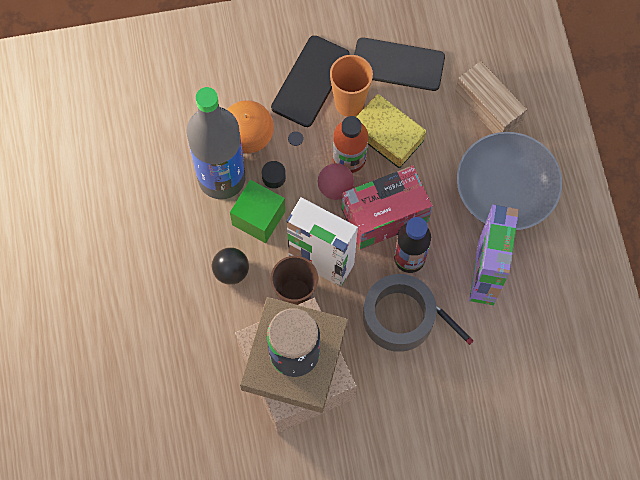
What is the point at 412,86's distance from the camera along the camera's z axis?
6.869 feet

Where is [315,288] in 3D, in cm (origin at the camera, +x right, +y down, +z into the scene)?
(-0.7, 7.1, 190.6)

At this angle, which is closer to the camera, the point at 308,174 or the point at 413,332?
the point at 413,332

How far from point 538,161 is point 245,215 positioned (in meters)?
0.469

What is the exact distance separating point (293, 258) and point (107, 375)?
0.331m

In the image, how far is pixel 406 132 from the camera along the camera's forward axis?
203.0 centimetres

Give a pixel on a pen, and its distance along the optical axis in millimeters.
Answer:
(454, 325), 1965 millimeters

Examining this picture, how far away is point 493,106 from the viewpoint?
79.85 inches

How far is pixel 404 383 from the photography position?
6.387 feet

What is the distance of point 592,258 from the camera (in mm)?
2009

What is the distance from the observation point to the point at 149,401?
6.353 ft

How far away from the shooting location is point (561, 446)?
6.293ft

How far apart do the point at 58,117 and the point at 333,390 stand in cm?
64.3

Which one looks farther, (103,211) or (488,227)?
(103,211)

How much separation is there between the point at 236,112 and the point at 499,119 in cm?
40.8

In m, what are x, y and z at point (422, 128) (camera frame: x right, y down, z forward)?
(0.160, -0.174, 2.033)

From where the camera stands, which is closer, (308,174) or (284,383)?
(284,383)

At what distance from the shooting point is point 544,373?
1.952m
